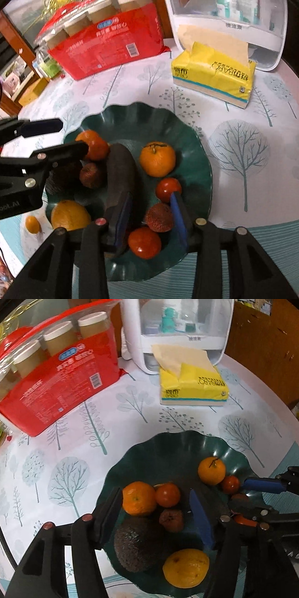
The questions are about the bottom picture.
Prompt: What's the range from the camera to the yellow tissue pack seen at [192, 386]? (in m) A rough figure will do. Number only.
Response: 0.23

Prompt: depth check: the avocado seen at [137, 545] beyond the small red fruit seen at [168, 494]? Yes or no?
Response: no

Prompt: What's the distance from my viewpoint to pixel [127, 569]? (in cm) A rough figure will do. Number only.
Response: 11

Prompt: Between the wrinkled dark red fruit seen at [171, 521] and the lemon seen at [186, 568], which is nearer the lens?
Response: lemon

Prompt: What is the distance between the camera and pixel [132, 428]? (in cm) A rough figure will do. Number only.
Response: 25

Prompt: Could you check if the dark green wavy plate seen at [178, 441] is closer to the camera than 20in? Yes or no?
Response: yes

